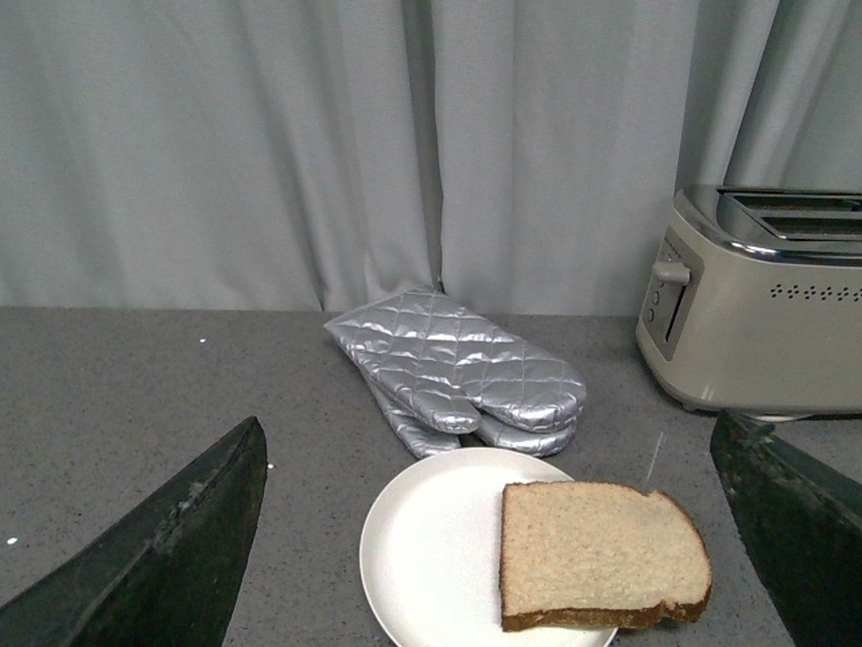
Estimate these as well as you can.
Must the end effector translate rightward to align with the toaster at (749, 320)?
Yes.
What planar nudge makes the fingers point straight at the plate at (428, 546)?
Left by 11 millimeters, then down by 275 millimeters.
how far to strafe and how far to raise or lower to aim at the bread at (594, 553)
Right by 105 millimeters, then down by 255 millimeters.
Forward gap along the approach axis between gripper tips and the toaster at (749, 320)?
321 millimeters.
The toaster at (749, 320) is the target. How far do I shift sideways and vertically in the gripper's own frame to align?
Right by 263 millimeters, then down by 153 millimeters.
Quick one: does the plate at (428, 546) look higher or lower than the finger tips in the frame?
Lower.
